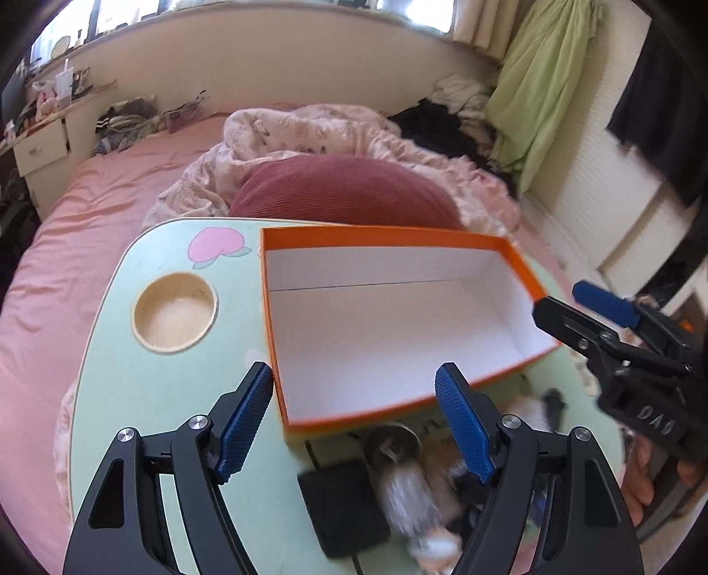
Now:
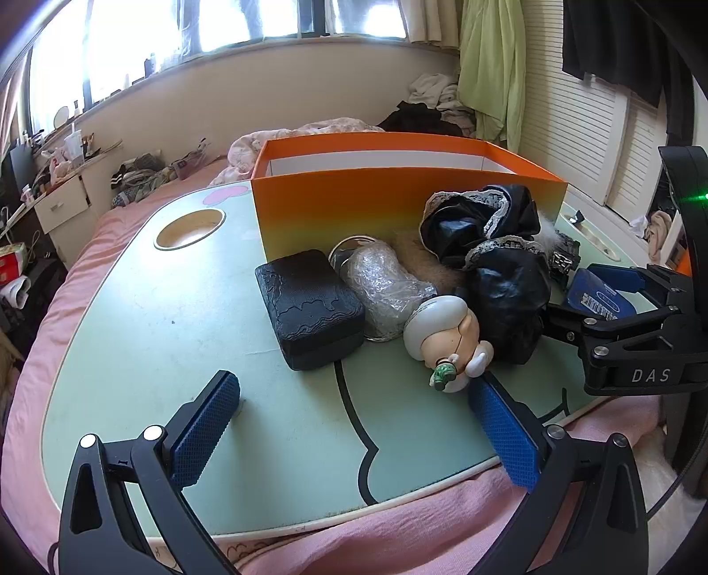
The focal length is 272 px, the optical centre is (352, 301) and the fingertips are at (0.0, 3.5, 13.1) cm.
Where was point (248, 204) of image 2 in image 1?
[244, 283]
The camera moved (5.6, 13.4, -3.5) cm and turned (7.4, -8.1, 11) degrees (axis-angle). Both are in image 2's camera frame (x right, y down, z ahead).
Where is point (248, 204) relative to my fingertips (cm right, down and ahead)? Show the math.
In image 1: (244, 283)
Lens distortion: too large to triangulate
Depth ≈ 27.4 cm
Right of the camera ≈ -11.6 cm
Down from the camera ≈ -10.8 cm
From the fingertips = (right, down, depth) - fingertips = (-11.6, -10.8, 27.4) - (0.0, 3.5, 13.1) = (-11.6, -14.3, 14.3) cm
Between the fingers? no
